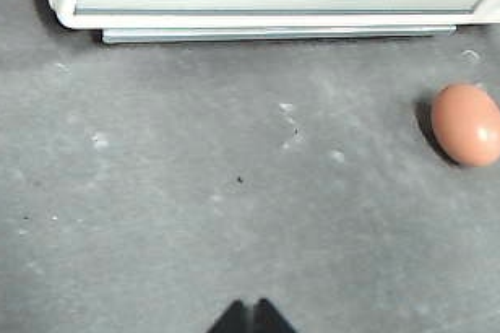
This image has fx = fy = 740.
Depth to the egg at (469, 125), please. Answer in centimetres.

47.6

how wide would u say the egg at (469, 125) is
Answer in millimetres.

57

